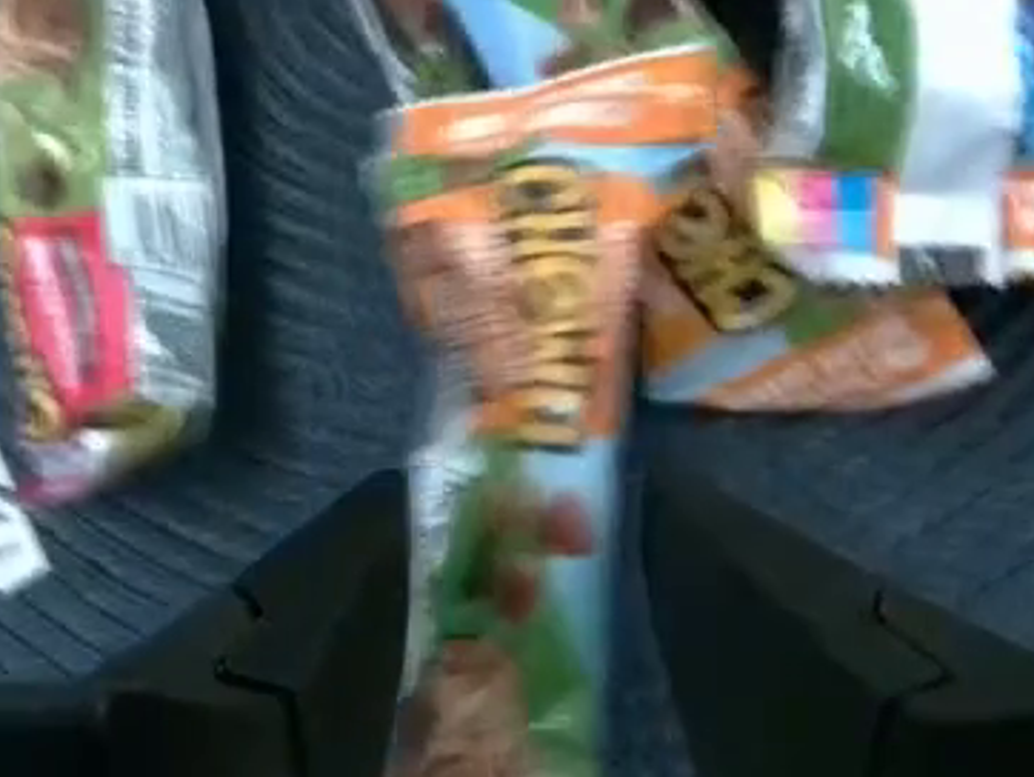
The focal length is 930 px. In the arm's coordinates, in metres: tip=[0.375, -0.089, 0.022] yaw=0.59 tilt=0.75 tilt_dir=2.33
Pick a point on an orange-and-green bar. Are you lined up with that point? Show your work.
Orange-and-green bar: pixel (512, 372)
Going straight down, the gripper lands at: (534, 514)
Error right in the image ≈ -0.002 m
Error up in the image ≈ 0.016 m
Image right, in the arm's axes = (cos(yaw), sin(yaw)) = (cos(0.59), sin(0.59)) = (0.831, 0.556)
Image up, in the arm's axes = (-sin(yaw), cos(yaw)) = (-0.556, 0.831)
Move = error right × image right + error up × image up = -0.002 × (0.831, 0.556) + 0.016 × (-0.556, 0.831) = (-0.011, 0.012) m
New position = tip + move = (0.375, -0.089) + (-0.011, 0.012) = (0.364, -0.077) m
Distance to move = √((-0.011)² + 0.012²) = 0.016 m
Lined up (within 0.02 m)? 0.016 < 0.02, so yes
